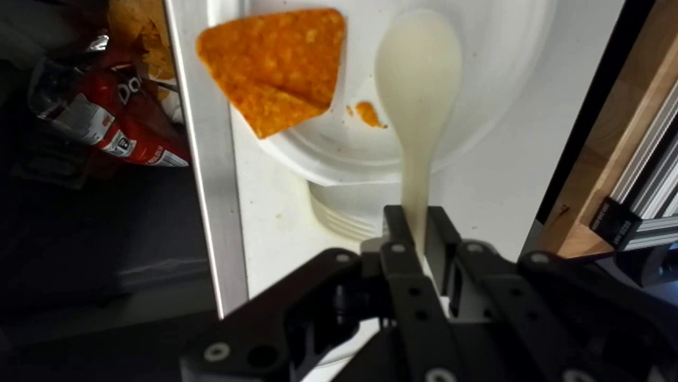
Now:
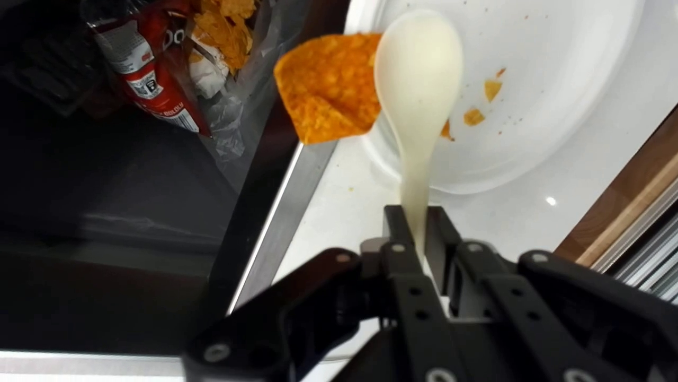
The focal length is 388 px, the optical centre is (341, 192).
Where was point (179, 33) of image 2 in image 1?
[132, 81]
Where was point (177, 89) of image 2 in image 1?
[152, 134]
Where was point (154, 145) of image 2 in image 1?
[161, 187]
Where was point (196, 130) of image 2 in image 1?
[185, 164]
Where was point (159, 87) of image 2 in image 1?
[132, 141]
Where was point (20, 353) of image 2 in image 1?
out of view
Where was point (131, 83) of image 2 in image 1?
[104, 149]
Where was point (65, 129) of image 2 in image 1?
[83, 200]
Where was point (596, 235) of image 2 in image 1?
[616, 140]
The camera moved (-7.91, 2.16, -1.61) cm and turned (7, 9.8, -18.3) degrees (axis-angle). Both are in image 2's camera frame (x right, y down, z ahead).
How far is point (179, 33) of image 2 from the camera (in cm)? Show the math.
Same point in image 1: (132, 81)
Lens distortion: small
With the camera's turn undone = (132, 81) rotated by (-7, -9.8, 18.3) degrees = (92, 47)
Shift in x = 92 - 179 = -87 px
Pixels from centre = 92 - 341 = -249 px
Depth = (focal length · move right - pixels from centre · move ahead) / shift = (388 · (-7.91) - (-249) · (-1.61)) / (-87) = (-3069.08 - 400.89) / (-87) = -3469.97 / (-87) = 39.9 cm
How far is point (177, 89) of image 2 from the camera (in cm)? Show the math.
Same point in image 1: (152, 134)
Lens distortion: small
With the camera's turn undone = (152, 134) rotated by (-7, -9.8, 18.3) degrees = (92, 106)
Shift in x = 92 - 177 = -85 px
Pixels from centre = 92 - 341 = -249 px
Depth = (focal length · move right - pixels from centre · move ahead) / shift = (388 · (-7.91) - (-249) · (-1.61)) / (-85) = (-3069.08 - 400.89) / (-85) = -3469.97 / (-85) = 40.8 cm
